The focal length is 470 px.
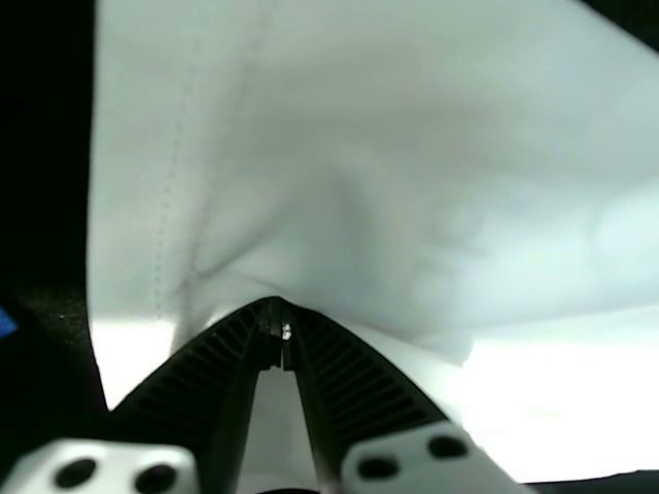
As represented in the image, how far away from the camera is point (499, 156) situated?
0.131m

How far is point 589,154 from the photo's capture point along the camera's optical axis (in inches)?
5.13

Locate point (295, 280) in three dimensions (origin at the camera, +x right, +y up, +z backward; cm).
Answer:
(-0.7, -1.3, -15.2)

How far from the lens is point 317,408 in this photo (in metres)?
0.112

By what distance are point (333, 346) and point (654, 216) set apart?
0.101m

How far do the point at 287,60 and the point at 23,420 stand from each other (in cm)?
12.7

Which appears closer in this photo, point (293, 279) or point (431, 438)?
point (431, 438)

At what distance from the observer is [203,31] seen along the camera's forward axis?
0.110m

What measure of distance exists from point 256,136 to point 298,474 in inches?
5.34

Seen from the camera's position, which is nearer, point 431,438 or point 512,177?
point 431,438

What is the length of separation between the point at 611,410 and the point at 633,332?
0.133 feet

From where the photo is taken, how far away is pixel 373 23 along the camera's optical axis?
112 millimetres

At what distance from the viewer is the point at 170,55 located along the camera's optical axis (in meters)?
0.112

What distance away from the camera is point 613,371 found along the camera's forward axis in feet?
0.565

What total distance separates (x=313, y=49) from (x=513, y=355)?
0.125 m

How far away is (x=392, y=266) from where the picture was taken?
149 millimetres

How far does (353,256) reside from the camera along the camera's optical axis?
14.8 cm

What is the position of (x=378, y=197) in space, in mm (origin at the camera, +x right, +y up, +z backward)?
(18, 13, -137)

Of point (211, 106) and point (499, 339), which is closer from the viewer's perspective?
point (211, 106)

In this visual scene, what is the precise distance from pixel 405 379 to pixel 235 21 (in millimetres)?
96

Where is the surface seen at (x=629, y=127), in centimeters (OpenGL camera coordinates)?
(8.3, 3.0, -12.5)
